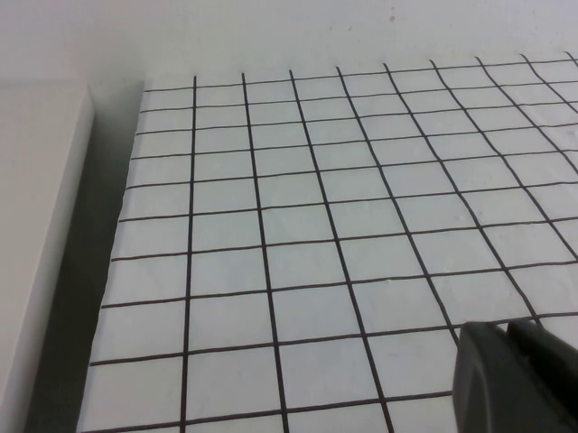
Looking through the camera, the point at [172, 244] is about 37.2 cm away.
Between the point at [275, 386] and the point at [224, 112], the more distant from the lens is the point at [224, 112].
Between the point at [224, 112] and the point at [163, 52], the distance is 9.7 cm.
From the camera's viewpoint, the closer of the point at [14, 21] and the point at [463, 210] is the point at [463, 210].
